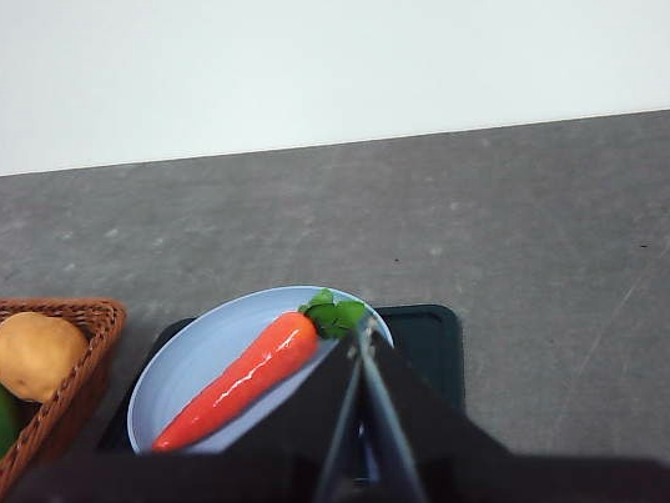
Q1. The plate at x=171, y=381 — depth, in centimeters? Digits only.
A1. 45.4

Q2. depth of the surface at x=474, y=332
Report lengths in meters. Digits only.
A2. 0.453

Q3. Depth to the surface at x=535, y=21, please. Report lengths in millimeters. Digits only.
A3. 668

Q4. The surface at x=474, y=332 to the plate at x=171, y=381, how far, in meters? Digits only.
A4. 0.244

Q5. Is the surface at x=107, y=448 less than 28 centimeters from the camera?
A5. No

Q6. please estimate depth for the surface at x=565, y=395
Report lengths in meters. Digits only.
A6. 0.389

